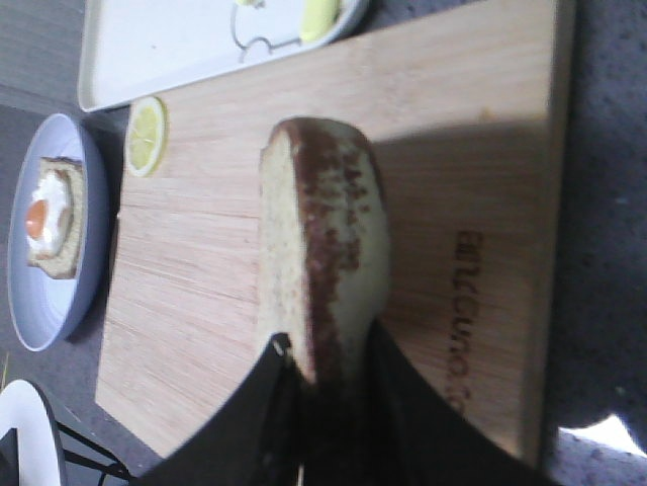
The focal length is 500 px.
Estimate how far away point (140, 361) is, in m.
0.344
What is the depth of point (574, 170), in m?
0.175
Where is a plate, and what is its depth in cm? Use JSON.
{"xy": [48, 306], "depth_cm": 52.2}
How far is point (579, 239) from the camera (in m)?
0.171
